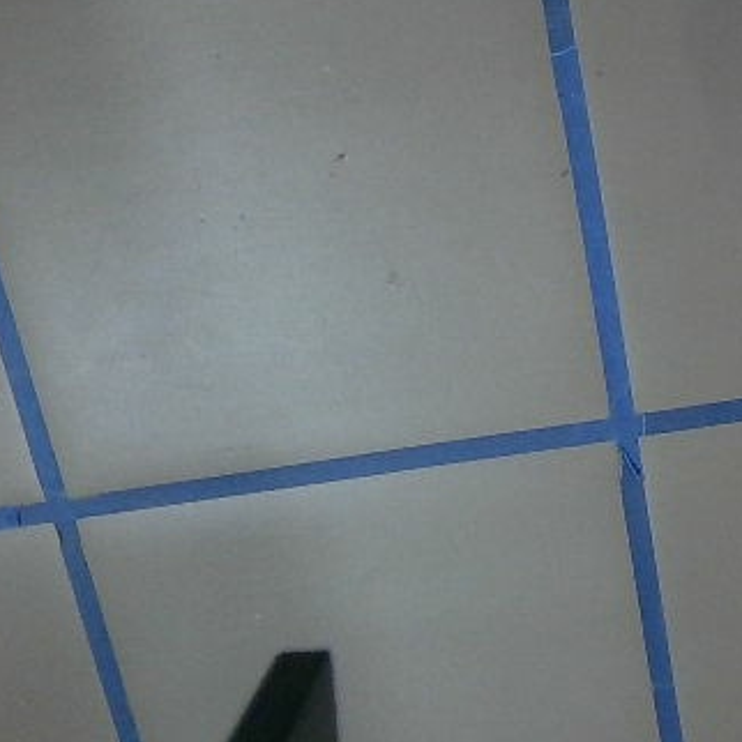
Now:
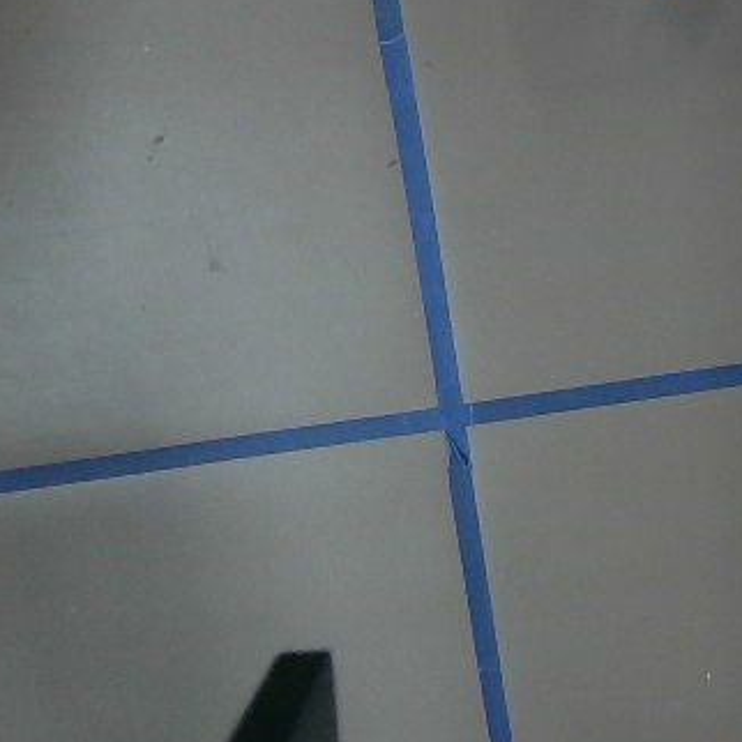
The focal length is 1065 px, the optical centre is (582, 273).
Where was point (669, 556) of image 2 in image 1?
out of view
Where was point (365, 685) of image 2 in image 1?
[538, 699]
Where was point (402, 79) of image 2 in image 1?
[573, 89]
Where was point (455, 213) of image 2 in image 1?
[626, 222]
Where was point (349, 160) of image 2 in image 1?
[522, 171]
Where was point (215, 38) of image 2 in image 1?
[393, 55]
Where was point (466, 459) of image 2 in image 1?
[639, 471]
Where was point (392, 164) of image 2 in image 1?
[564, 175]
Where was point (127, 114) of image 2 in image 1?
[311, 132]
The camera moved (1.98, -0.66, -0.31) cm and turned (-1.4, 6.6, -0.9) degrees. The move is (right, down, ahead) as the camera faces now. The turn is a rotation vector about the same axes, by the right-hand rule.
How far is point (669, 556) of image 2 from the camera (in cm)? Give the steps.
Match in image 1: out of view, so can't triangulate
Estimated depth ≈ 47.5 cm
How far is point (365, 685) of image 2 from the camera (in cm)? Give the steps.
Match in image 1: (538, 699)
Lens distortion: small
Corrected for the turn = (538, 699) rotated by (1.4, -6.6, 0.9) degrees = (408, 672)
Shift in x = 408 - 365 = 43 px
Pixels from centre = 408 - 582 = -174 px
Depth = (focal length * move right - pixels from centre * move ahead) / shift = (1065 * 1.98 - (-174) * (-0.31)) / 43 = (2108.7 - 53.94) / 43 = 2054.76 / 43 = 47.8 cm
